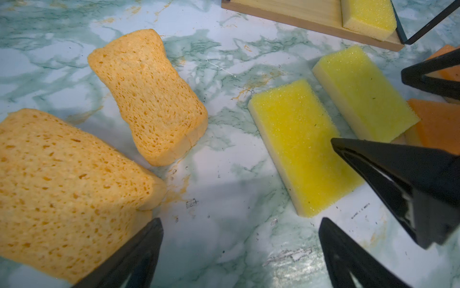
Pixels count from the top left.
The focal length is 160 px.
If you packed items into a bag while scanning the picture left to right, would the placed yellow sponge located at column 368, row 16 go in after the bright yellow rectangular sponge located at column 297, row 129?
yes

Leave the leftmost of the two items and take the other. Which one gets taken, the bright yellow rectangular sponge located at column 297, row 129 or the placed yellow sponge located at column 368, row 16?
the placed yellow sponge

